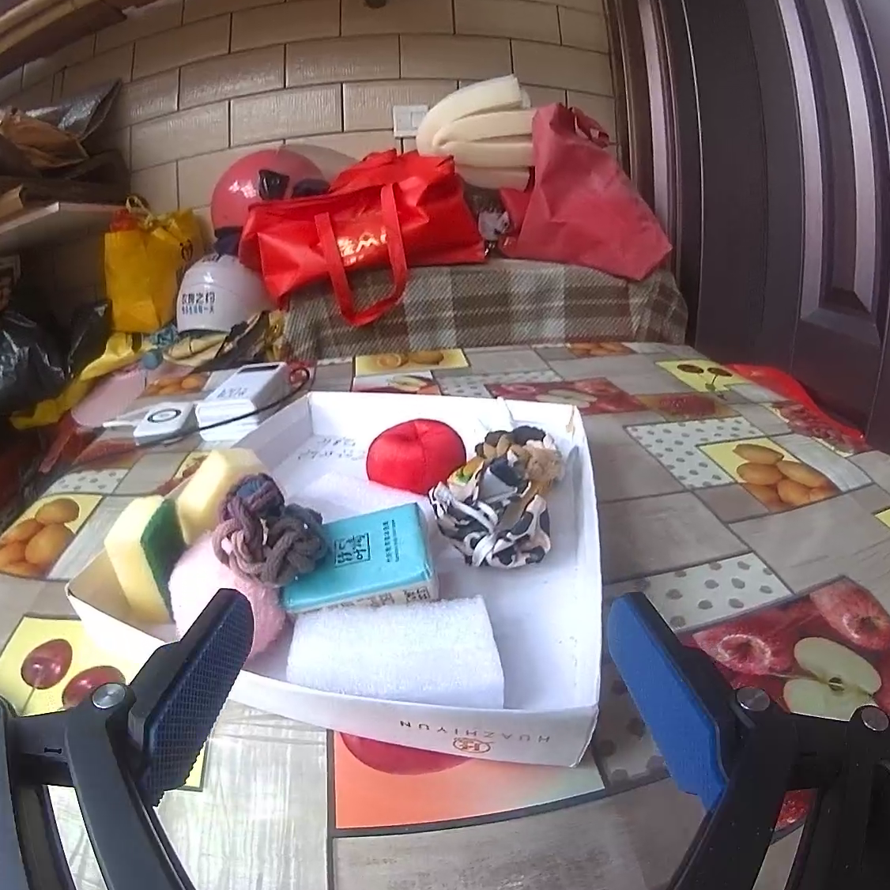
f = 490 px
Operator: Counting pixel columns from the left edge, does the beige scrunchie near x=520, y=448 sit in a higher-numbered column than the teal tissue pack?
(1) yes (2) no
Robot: (1) yes
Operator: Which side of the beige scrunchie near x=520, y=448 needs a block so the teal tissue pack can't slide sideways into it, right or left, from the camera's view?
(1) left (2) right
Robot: (1) left
